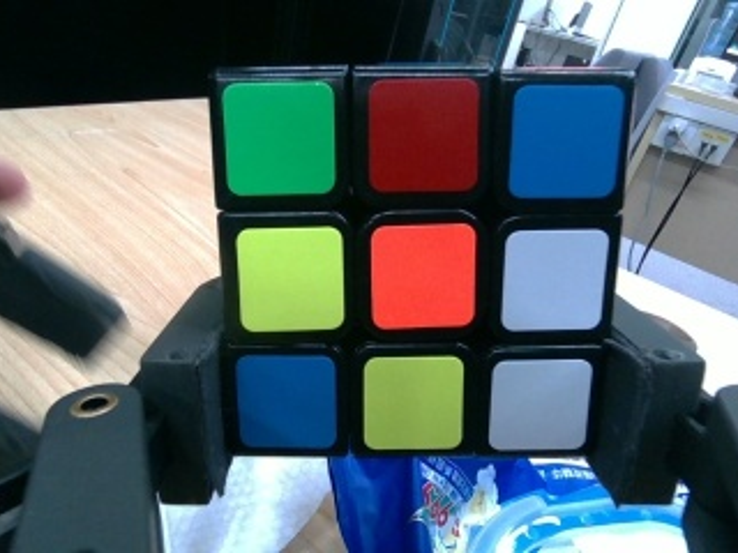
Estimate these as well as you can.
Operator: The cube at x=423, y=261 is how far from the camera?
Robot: Depth: 7.1 cm.
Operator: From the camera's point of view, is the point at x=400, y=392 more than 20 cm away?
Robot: no
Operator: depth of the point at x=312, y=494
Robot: 18.9 cm, roughly.
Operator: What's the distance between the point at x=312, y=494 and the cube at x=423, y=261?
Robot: Around 14.9 cm, point to point.
